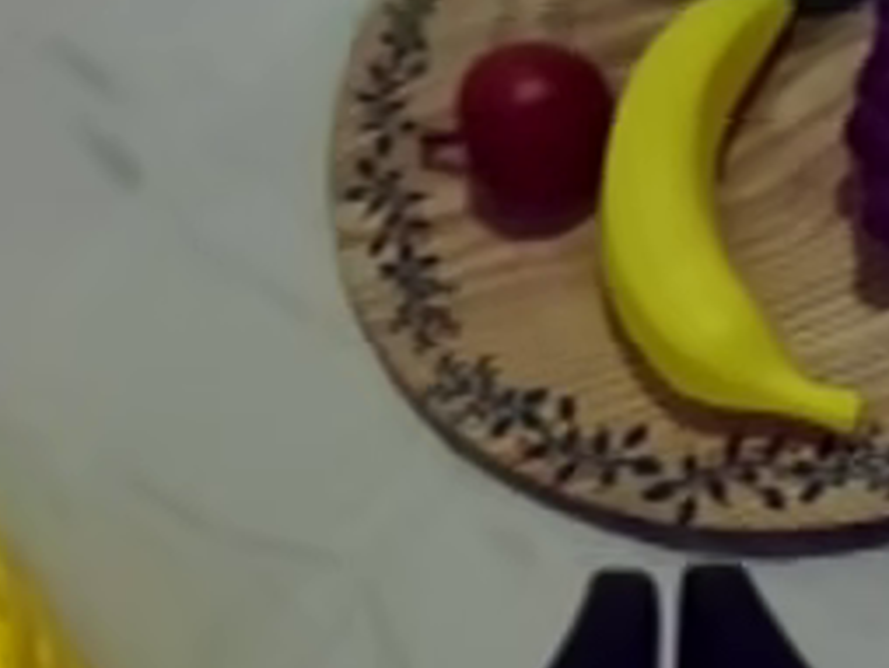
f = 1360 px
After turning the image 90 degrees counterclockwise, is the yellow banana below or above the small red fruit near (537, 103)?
above

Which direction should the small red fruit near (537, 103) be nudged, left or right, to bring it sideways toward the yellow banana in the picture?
right

